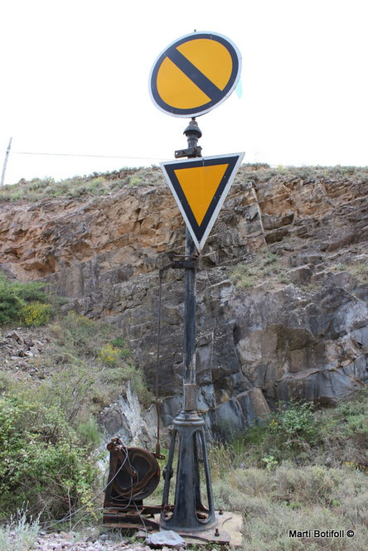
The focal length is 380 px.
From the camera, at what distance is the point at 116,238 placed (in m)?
13.6

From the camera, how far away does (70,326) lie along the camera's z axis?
1180cm

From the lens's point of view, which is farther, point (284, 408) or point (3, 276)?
point (3, 276)

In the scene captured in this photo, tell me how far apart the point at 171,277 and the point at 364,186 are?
6.58 m

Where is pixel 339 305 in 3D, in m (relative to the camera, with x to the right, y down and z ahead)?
(3.85, 0.74, 9.40)

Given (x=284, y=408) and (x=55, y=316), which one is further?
(x=55, y=316)

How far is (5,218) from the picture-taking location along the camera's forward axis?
15.5 metres

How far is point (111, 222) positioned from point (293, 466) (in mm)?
10088

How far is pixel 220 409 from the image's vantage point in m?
8.96

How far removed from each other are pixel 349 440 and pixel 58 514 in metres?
5.33

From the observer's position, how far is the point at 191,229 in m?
3.30

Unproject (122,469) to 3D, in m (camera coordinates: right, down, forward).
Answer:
(-0.63, 1.97, 3.86)

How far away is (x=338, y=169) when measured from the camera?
42.0 feet

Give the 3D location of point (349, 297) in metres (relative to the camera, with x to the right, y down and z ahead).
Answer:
(4.09, 0.55, 9.38)

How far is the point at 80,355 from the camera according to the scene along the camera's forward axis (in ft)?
34.0

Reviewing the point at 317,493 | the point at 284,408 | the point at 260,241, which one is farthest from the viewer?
the point at 260,241

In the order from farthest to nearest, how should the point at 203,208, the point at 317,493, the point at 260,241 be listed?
the point at 260,241 → the point at 317,493 → the point at 203,208

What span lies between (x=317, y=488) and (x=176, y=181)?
4.35m

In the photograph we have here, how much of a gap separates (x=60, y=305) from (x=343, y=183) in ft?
32.8

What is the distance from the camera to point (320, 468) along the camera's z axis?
5.49 metres

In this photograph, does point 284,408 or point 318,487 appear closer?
point 318,487

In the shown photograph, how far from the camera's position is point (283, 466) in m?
6.36

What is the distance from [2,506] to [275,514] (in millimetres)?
2861
